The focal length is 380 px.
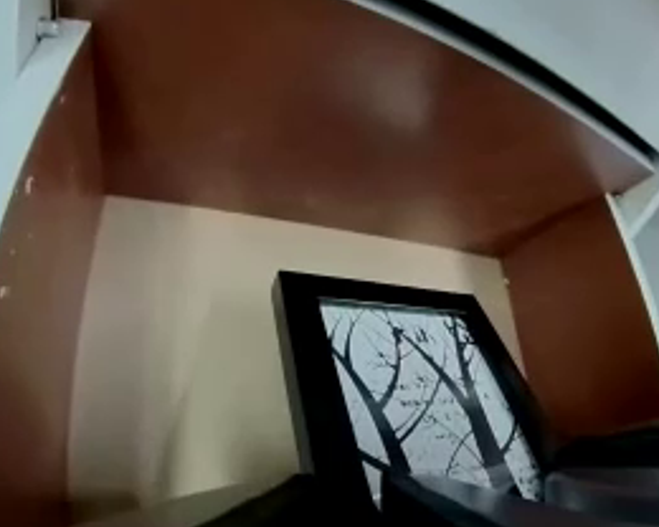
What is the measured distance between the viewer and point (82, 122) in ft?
0.39

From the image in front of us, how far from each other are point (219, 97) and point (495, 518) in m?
0.15

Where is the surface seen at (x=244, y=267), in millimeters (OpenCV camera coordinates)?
(-44, 2, 196)

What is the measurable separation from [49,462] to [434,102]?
0.19m

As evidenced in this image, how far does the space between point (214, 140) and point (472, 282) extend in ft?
0.64

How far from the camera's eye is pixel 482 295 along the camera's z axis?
0.855 feet

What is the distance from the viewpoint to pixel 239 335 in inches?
7.03

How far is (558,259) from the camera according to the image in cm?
23.4

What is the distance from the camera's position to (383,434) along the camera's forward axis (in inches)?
4.78

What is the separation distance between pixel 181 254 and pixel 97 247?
0.132 feet

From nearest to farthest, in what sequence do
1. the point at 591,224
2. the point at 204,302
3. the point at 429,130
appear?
the point at 429,130 → the point at 204,302 → the point at 591,224

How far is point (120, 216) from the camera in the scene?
17.9 cm

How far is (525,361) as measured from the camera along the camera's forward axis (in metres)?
0.25

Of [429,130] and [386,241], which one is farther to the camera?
[386,241]

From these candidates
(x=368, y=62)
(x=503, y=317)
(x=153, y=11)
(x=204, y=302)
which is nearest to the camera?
(x=153, y=11)

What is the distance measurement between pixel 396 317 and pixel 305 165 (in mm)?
82

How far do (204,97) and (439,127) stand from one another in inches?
3.82

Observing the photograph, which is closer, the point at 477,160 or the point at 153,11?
the point at 153,11

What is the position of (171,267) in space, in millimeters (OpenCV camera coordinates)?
(-77, 2, 179)

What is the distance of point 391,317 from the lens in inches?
5.94

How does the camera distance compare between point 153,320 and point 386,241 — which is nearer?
point 153,320

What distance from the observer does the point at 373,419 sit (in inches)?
4.88

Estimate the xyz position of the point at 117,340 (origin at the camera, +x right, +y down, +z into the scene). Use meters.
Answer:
(-0.093, 0.033, 0.155)
